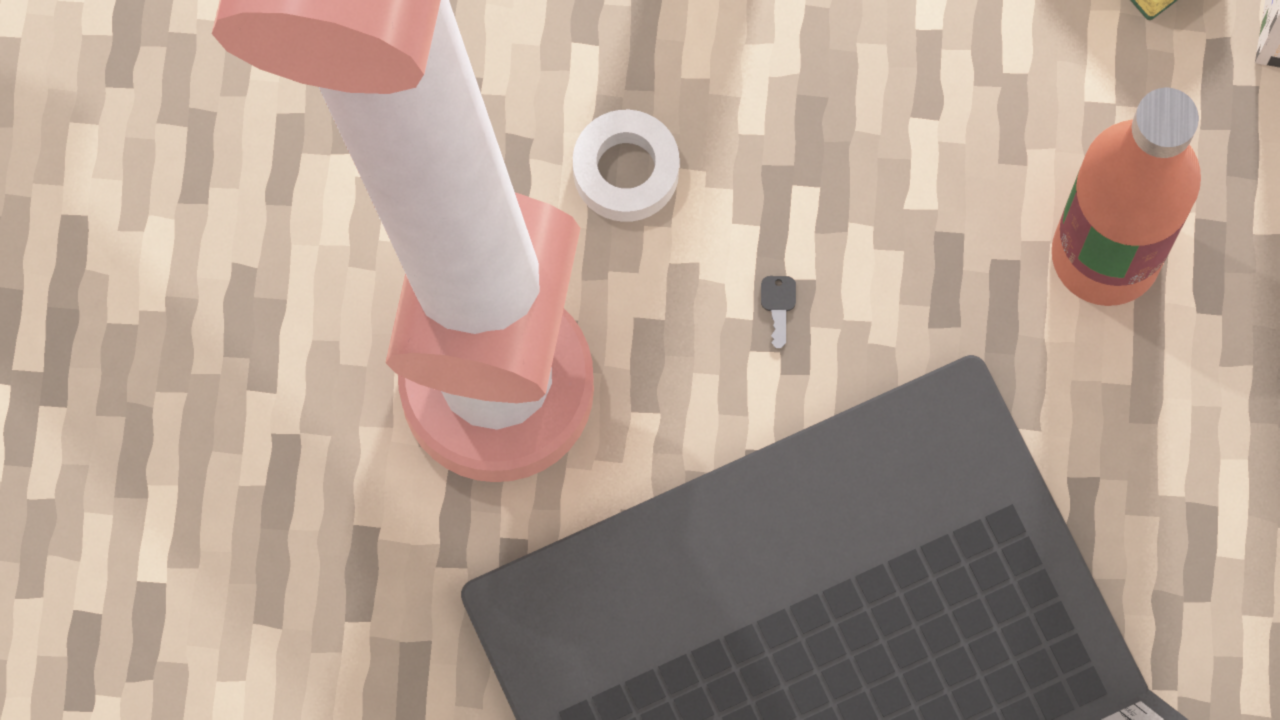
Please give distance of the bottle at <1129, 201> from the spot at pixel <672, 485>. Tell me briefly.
Looks like 0.30m.
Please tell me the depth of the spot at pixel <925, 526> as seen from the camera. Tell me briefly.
Estimated at 1.91m.
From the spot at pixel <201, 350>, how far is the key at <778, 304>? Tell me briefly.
Best guess: 0.31m.
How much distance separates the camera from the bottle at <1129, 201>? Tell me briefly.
About 1.80m from the camera.
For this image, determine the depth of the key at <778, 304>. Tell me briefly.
It's 1.95m away.
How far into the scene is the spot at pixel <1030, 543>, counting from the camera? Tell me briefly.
The depth is 1.91m.
